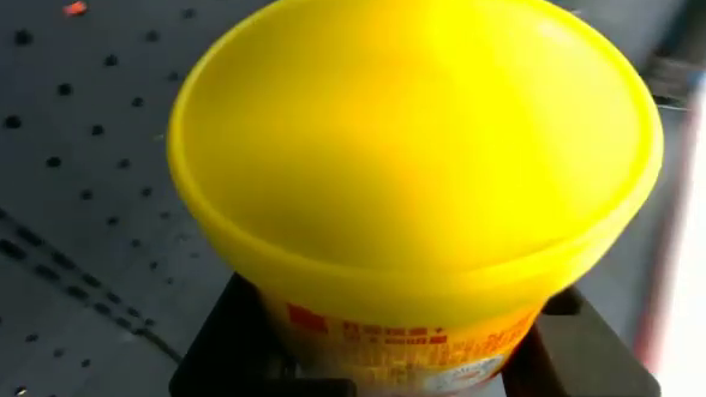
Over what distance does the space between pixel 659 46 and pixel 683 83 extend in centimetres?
4.4

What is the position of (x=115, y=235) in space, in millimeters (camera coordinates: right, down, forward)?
(-150, 24, 251)

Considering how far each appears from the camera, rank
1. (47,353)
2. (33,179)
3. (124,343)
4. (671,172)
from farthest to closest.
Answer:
1. (671,172)
2. (124,343)
3. (47,353)
4. (33,179)

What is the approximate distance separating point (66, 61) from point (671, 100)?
482 mm

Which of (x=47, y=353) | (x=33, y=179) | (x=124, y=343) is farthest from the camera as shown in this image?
(x=124, y=343)

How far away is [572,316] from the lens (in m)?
0.082

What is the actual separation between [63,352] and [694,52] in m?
0.539

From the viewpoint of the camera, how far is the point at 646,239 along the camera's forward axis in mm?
289

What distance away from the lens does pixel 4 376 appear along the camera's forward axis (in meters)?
0.223

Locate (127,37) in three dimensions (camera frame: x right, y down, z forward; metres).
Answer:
(-0.120, -0.086, 0.216)

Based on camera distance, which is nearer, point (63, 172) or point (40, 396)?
point (63, 172)

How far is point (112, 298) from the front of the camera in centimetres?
26.3

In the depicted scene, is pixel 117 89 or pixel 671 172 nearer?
pixel 117 89

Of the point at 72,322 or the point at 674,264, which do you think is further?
the point at 674,264

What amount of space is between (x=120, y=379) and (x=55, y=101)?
183 millimetres

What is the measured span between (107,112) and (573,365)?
0.244 meters

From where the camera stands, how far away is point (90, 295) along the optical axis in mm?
250

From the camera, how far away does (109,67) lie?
0.213m

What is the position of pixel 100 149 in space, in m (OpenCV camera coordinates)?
(-0.142, -0.027, 0.225)

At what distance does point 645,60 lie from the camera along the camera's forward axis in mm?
373

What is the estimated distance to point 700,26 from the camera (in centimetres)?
33.1

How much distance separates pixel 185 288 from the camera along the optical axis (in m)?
0.301

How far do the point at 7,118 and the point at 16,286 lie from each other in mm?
91
